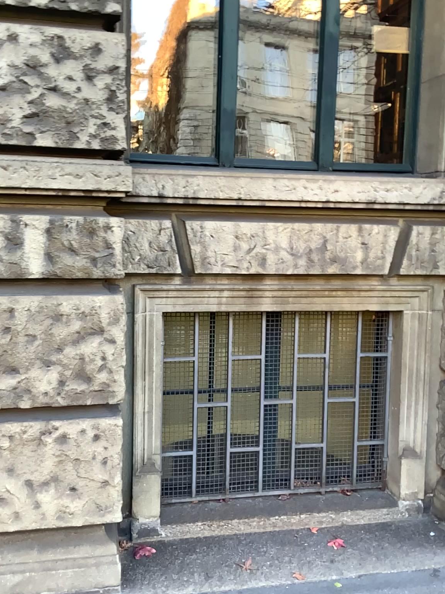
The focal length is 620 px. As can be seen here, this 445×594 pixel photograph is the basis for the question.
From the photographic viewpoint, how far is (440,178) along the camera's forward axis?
3.07 metres

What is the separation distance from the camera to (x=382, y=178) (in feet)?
9.88

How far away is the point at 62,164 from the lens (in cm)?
236

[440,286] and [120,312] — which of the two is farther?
[440,286]

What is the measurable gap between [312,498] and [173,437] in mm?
815

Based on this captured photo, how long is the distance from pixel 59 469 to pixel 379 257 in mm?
1776

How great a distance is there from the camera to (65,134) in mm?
2339

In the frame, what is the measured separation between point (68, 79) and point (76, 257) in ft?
2.23

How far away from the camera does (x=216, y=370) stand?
314 cm

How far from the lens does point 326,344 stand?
325cm

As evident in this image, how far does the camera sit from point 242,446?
3.24m

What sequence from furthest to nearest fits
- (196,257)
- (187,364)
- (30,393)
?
1. (187,364)
2. (196,257)
3. (30,393)

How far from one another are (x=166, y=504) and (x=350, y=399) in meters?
1.09

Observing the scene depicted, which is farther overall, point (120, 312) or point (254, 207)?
point (254, 207)

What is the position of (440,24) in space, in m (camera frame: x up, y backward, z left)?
(1.39, -3.10, -1.11)

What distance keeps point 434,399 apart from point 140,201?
1.84 m

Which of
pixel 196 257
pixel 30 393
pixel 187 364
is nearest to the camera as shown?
pixel 30 393

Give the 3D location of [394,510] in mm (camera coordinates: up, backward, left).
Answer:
(-1104, -3264, -888)

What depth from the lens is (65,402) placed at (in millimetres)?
2483

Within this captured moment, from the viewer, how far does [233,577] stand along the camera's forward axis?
276 centimetres

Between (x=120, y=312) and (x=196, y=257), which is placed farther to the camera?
(x=196, y=257)

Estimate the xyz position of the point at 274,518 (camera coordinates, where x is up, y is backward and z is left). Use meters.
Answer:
(-1.11, -3.14, -0.26)

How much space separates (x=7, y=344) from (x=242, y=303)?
1.13 metres
